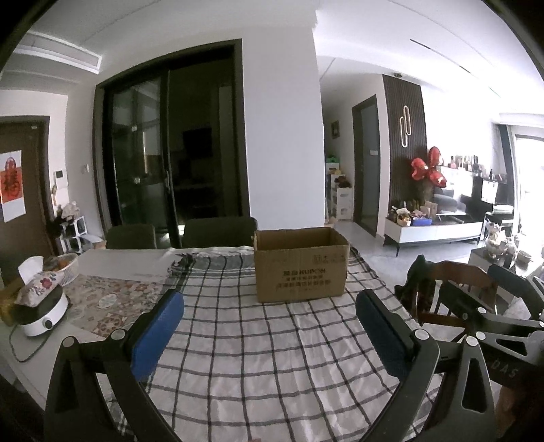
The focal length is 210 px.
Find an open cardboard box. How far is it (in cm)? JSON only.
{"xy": [301, 268], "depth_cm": 48.8}
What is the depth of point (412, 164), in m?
2.122
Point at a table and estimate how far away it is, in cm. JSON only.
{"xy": [119, 257], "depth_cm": 81.3}
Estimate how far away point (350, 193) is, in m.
3.569
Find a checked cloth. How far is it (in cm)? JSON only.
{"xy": [258, 350], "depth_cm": 37.0}
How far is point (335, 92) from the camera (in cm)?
289.9
